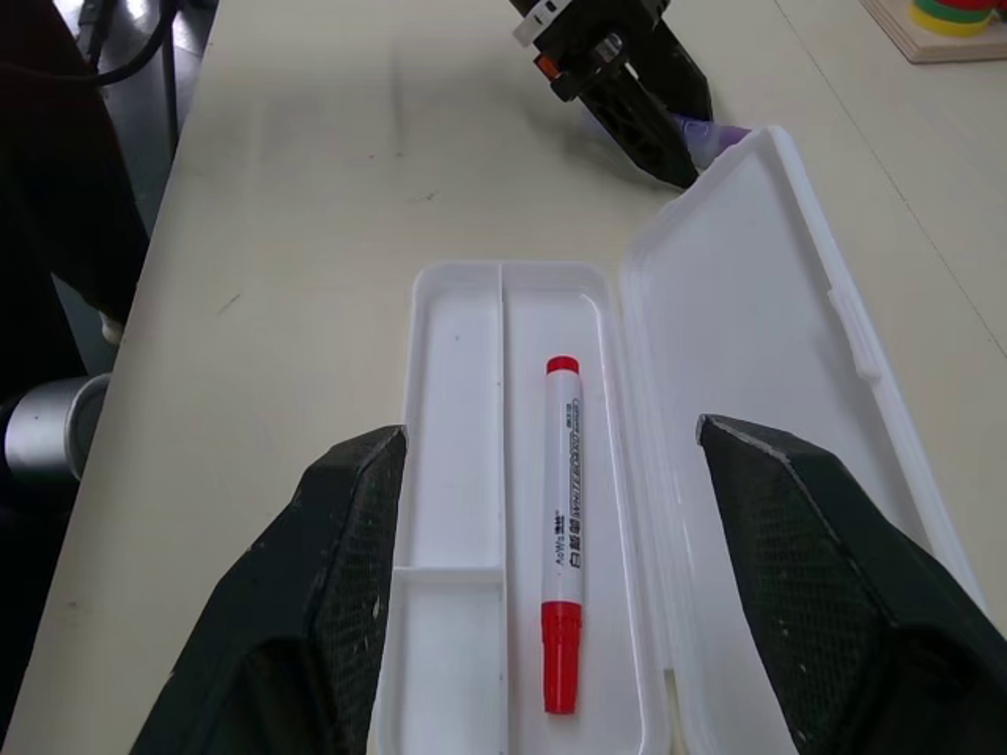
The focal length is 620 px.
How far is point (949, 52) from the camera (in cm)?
39.4
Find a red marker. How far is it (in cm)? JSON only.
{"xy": [564, 526], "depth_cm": 21.7}
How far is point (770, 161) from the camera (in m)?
0.21
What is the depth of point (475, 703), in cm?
20.2
